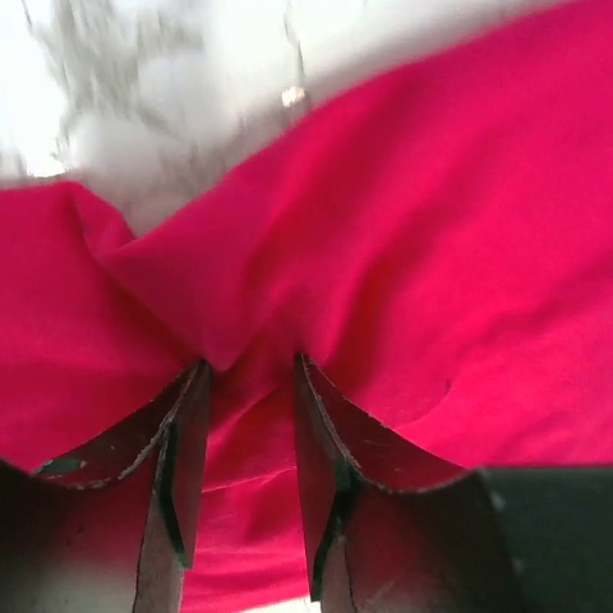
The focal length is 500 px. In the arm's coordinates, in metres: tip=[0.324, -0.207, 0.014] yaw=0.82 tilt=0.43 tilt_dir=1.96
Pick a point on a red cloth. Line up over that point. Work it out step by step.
Red cloth: at (443, 236)
Where the gripper would land: (248, 371)
Error right in the picture ≈ 0.052 m
Error up in the picture ≈ 0.041 m
Picture right, in the arm's axes = (cos(yaw), sin(yaw)) = (cos(0.82), sin(0.82)) = (0.682, 0.731)
Picture up, in the arm's axes = (-sin(yaw), cos(yaw)) = (-0.731, 0.682)
Move = error right · picture right + error up · picture up = 0.052 · (0.682, 0.731) + 0.041 · (-0.731, 0.682) = (0.005, 0.066) m
Target = tip + move = (0.324, -0.207) + (0.005, 0.066) = (0.329, -0.141) m
Length of the move = √(0.005² + 0.066²) = 0.066 m
Lined up already (within 0.02 m)? 0.066 ≥ 0.02, so no
